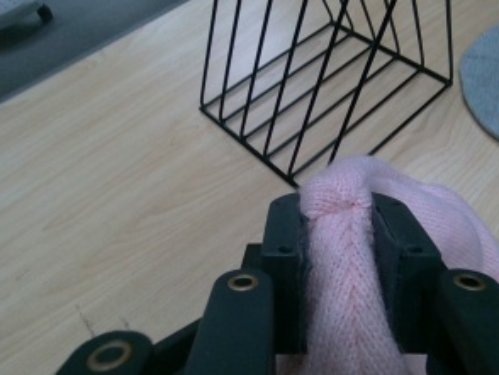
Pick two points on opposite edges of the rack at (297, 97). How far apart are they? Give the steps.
Real span ~ 23.7 cm
Opposite edges: (201, 93), (442, 93)
Apparent span = 442 - 201 = 241 px
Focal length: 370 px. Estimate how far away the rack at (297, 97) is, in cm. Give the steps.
Distance = focal length * real span / apparent span = 370 * 23.7 / 241 = 36.4 cm
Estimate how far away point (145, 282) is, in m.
0.268
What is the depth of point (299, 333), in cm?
8.1
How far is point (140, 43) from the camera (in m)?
0.425
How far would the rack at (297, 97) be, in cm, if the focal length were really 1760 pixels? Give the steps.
Distance = focal length * real span / apparent span = 1760 * 23.7 / 241 = 173.1 cm
